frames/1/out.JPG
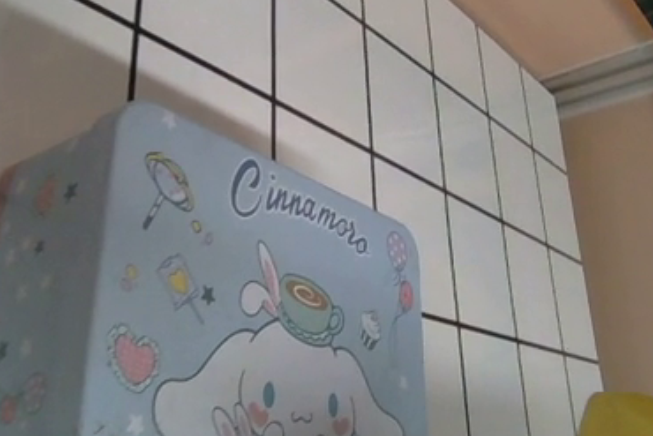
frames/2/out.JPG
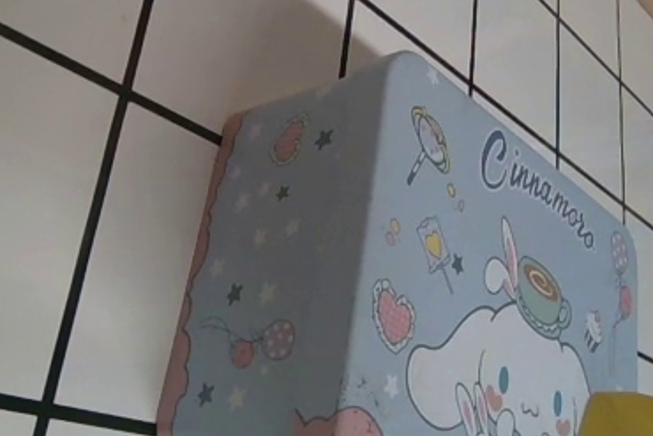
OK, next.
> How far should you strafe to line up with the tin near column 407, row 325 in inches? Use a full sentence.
Relative to the jaws, the side-to-side position of the tin near column 407, row 325 is 1.8 in right.
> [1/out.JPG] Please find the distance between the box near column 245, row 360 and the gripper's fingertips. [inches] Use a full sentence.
Measured at the fingertips, my distance to the box near column 245, row 360 is 5.2 in.
